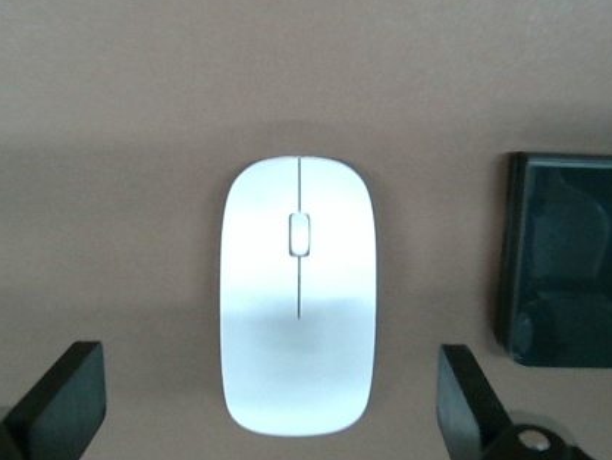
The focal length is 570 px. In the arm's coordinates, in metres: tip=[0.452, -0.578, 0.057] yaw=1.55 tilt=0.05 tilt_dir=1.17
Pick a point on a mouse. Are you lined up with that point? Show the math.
Mouse: pixel (297, 225)
Where the gripper would land: (273, 325)
Offset right in the image: about 0.009 m
Offset up in the image: about 0.036 m
Image right, in the arm's axes = (cos(yaw), sin(yaw)) = (cos(1.55), sin(1.55)) = (0.021, 1.000)
Image up, in the arm's axes = (-sin(yaw), cos(yaw)) = (-1.000, 0.021)
Move = offset right * image right + offset up * image up = 0.009 * (0.021, 1.000) + 0.036 * (-1.000, 0.021) = (-0.036, 0.010) m
Target = tip + move = (0.452, -0.578) + (-0.036, 0.010) = (0.416, -0.568) m
Length of the move = sqrt((-0.036)^2 + 0.010^2) = 0.037 m
Lined up (within 0.02 m)? 0.037 >= 0.02, so no
